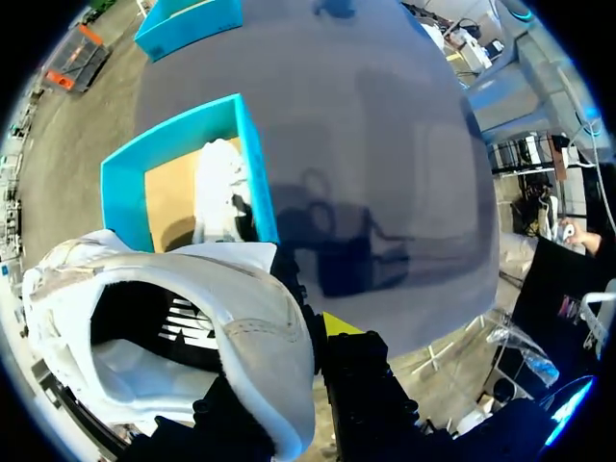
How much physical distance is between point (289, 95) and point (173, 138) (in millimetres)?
250

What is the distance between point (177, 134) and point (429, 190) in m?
0.521

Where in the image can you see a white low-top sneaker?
[241,318]

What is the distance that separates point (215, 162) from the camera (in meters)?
0.290

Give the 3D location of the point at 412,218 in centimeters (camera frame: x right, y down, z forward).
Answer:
(23.0, -3.7, 39.8)

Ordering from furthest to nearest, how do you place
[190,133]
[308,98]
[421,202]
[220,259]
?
[421,202], [308,98], [190,133], [220,259]

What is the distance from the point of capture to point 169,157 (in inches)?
13.24

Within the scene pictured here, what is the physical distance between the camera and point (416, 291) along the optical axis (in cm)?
41.6

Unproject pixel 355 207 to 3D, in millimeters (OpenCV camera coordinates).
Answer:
(97, -56, 389)

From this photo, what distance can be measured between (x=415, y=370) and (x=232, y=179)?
1.985 metres

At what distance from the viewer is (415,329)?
0.427 meters

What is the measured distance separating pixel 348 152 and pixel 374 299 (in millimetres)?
314

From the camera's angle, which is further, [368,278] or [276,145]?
[368,278]

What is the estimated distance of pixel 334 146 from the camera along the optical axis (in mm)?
375

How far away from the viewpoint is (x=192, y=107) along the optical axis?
0.347 meters

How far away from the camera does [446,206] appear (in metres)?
0.400

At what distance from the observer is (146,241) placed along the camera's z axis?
1.133ft
